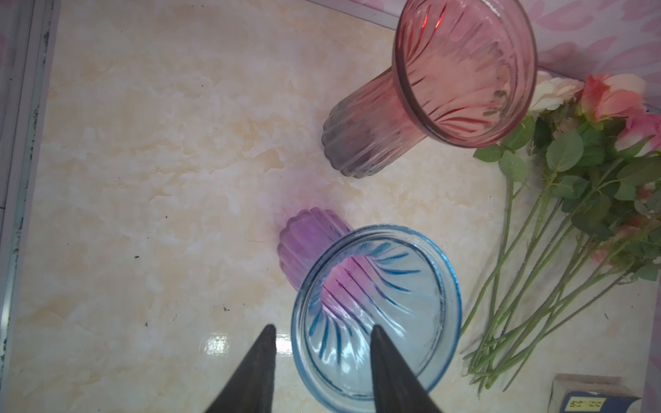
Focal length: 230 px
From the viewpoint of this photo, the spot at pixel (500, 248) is 411 mm away.
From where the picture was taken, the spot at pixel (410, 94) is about 134 mm away.
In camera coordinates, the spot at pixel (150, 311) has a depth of 300 mm.
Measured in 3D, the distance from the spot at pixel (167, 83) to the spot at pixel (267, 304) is 305 mm.
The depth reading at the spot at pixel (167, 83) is 298 mm.
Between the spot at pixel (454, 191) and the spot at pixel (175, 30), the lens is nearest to the spot at pixel (175, 30).
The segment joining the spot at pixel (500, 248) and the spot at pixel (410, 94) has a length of 406 mm.
